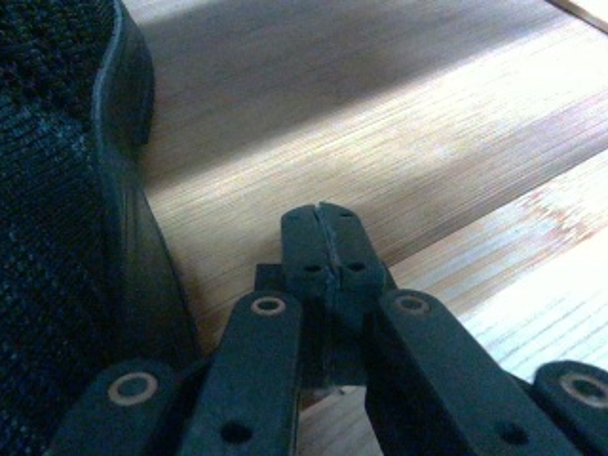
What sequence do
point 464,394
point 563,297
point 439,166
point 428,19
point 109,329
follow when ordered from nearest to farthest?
point 464,394, point 109,329, point 563,297, point 439,166, point 428,19

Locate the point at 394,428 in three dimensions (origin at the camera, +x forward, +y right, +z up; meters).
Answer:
(0.067, 0.014, -0.032)

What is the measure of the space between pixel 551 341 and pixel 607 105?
0.09 meters

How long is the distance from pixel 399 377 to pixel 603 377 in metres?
0.03

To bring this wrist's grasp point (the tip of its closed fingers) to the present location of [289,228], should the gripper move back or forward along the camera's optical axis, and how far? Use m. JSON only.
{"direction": "back", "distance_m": 0.022}

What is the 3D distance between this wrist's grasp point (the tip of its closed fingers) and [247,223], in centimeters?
2.5

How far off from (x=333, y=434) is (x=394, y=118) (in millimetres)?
107

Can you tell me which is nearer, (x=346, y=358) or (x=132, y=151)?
(x=346, y=358)

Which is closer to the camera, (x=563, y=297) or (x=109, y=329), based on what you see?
(x=109, y=329)

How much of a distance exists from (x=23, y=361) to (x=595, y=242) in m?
0.15

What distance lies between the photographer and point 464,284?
11.6 centimetres

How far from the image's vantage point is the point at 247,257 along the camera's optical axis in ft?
0.40

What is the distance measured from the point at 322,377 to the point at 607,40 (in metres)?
0.18

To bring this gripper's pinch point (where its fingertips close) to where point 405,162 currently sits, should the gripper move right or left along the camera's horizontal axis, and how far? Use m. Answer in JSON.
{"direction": "right", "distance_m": 0.031}

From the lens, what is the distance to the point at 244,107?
0.15 m

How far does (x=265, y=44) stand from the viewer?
17.3cm

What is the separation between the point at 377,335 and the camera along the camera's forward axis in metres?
0.07

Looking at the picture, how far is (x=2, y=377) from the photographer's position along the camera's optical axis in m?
0.07

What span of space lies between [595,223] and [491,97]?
0.187ft

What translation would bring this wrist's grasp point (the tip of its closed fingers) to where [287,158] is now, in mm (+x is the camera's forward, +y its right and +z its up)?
(26, -8, 31)

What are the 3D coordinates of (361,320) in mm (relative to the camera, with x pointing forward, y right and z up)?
(78, 11, -17)

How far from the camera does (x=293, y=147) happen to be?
14.3cm

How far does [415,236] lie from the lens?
0.408 ft

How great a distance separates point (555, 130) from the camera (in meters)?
0.15

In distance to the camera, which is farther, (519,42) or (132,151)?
(519,42)

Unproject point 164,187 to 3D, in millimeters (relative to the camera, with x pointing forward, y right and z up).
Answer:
(134, -46, 14)

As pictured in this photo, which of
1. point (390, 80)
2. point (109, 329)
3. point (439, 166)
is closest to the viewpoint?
point (109, 329)
